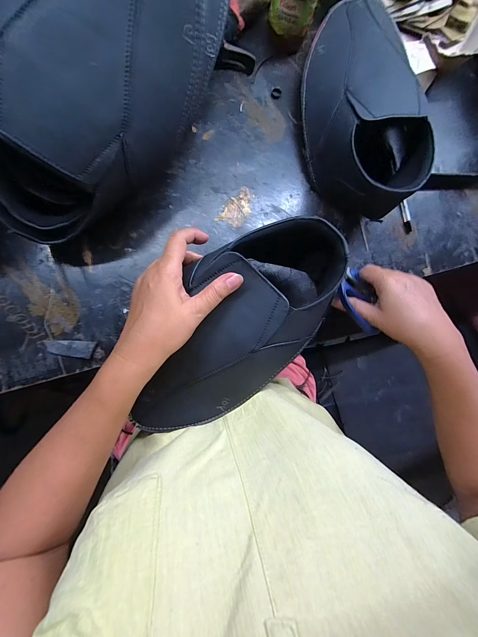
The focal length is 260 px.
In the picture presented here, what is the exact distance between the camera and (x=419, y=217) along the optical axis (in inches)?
16.39

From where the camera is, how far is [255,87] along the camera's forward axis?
388 millimetres

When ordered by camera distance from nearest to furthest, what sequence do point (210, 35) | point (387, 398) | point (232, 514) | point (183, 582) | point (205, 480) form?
1. point (183, 582)
2. point (232, 514)
3. point (205, 480)
4. point (210, 35)
5. point (387, 398)

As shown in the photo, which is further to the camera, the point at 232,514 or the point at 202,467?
the point at 202,467

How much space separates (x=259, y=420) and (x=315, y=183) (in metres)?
0.34

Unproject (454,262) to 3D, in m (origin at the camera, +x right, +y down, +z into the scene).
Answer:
(0.345, -0.090, 0.421)

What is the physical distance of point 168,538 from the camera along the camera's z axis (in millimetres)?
173

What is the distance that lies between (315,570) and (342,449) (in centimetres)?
9.0

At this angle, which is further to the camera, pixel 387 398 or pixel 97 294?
pixel 387 398

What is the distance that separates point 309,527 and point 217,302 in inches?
7.53

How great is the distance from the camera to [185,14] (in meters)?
0.23

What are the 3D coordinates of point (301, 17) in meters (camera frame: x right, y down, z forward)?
(0.083, -0.400, 0.350)

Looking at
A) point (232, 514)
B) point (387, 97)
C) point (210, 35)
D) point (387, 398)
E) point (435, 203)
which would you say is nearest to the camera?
point (232, 514)

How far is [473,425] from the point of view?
29.3 centimetres

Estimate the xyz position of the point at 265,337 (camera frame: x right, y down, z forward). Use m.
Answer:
(0.028, 0.021, 0.283)

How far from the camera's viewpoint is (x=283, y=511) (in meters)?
0.19

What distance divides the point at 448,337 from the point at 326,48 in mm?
411

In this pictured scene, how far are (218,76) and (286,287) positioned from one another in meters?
0.32

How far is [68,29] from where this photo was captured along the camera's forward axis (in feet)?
0.67

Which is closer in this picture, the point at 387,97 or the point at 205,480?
the point at 205,480

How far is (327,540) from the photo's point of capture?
0.565ft

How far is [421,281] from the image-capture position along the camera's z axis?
12.54 inches

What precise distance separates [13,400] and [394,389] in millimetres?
898
